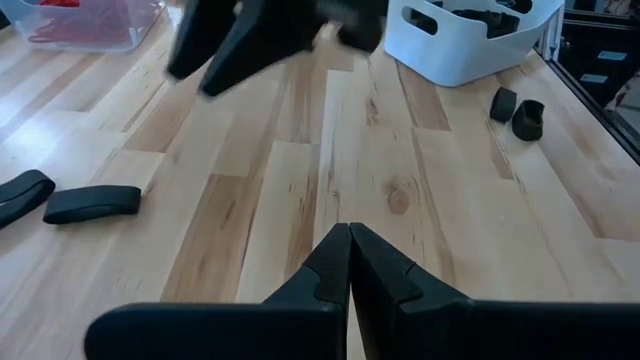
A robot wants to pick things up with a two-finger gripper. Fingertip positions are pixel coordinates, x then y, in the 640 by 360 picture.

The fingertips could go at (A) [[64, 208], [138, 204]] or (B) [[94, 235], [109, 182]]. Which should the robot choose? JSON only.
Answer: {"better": "B", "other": "too_narrow"}

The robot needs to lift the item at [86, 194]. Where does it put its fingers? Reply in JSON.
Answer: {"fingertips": [[93, 243], [96, 177]]}

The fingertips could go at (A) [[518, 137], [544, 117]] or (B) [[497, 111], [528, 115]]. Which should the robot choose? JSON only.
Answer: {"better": "A", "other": "too_narrow"}

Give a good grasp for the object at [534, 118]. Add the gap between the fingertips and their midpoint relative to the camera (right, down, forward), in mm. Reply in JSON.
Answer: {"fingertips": [[474, 107], [551, 119]], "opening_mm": 85, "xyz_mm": [211, -76, 355]}

